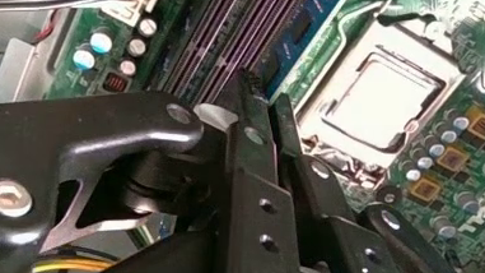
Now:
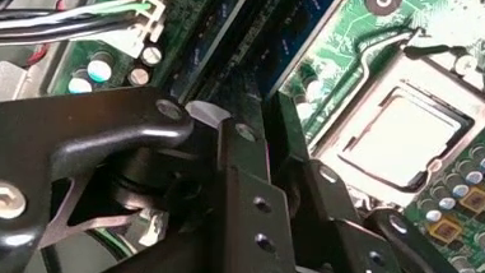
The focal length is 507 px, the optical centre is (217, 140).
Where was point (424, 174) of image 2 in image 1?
[402, 135]
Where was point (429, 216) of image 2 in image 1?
[409, 176]
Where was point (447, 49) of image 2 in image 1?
[417, 16]
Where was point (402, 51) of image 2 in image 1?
[376, 19]
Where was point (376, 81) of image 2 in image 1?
[353, 47]
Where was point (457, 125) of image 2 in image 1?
[430, 87]
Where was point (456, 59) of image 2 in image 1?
[425, 25]
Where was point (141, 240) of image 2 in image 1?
hidden
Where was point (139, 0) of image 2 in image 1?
out of view
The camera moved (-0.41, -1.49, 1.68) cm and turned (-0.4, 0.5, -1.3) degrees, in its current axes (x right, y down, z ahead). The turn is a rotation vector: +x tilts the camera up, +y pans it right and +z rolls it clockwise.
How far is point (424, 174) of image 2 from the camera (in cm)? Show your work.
In image 1: (402, 135)
Lens distortion: small
Corrected for the turn = (402, 135) rotated by (0.4, -0.5, 1.3) degrees = (397, 136)
Shift in y = 136 − 174 = -38 px
Pixels from centre = 136 − 140 = -4 px
Depth = (focal length × move down − pixels from centre × move ahead) / shift = (507 × (-1.49) − (-4) × 1.68) / (-38) = (-755.43 − (-6.72)) / (-38) = -748.71 / (-38) = 19.7 cm
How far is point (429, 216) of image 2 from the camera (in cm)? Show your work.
In image 1: (409, 176)
Lens distortion: small
Corrected for the turn = (409, 176) rotated by (0.4, -0.5, 1.3) degrees = (403, 177)
Shift in y = 177 − 216 = -39 px
Pixels from centre = 177 − 140 = 37 px
Depth = (focal length × move down − pixels from centre × move ahead) / shift = (507 × (-1.49) − 37 × 1.68) / (-39) = (-755.43 − 62.16) / (-39) = -817.59 / (-39) = 21.0 cm
